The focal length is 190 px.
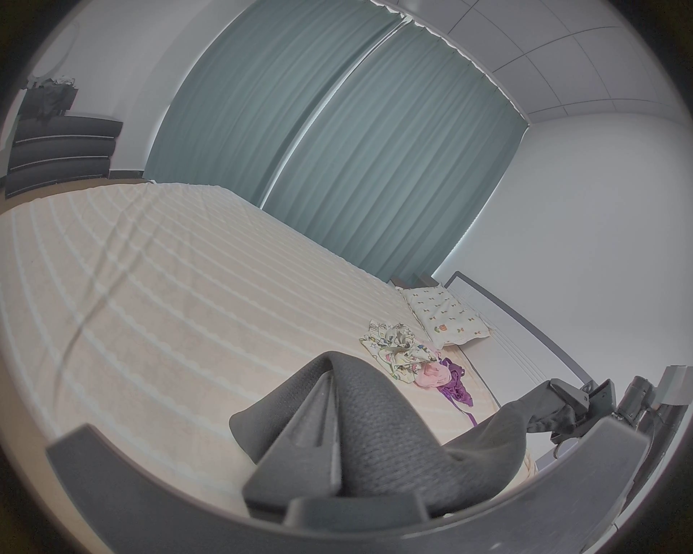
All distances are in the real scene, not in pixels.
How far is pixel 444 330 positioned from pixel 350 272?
700mm

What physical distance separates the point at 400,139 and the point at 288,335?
1751 mm

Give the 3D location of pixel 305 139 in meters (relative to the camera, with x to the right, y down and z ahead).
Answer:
(-0.343, -1.168, 1.351)

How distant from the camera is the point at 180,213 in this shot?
1.823ft

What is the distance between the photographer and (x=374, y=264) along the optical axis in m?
1.822

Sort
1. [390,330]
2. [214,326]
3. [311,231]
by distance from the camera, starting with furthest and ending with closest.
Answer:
[311,231] > [390,330] > [214,326]

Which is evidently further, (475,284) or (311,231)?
(311,231)

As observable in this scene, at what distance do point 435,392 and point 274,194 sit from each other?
177.9cm

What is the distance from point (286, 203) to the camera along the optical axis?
1559mm

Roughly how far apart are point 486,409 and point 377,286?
100.0 cm

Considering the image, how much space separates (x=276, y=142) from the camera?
133.9cm

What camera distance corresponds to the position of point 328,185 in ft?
4.982

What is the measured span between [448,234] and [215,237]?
1919 millimetres

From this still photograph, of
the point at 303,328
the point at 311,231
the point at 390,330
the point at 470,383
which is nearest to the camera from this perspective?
the point at 303,328

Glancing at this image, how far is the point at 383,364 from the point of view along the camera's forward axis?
0.560 metres

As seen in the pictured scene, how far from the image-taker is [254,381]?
0.957 ft

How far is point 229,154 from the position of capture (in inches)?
52.91

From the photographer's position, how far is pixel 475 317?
1.070 metres

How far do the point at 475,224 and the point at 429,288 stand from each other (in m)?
0.843

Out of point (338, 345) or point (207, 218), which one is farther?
point (207, 218)

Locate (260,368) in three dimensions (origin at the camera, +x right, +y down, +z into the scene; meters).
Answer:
(-0.165, 0.178, 0.324)

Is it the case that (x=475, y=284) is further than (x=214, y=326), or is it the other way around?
(x=475, y=284)

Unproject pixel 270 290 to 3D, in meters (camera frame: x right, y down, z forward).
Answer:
(-0.234, 0.041, 0.556)
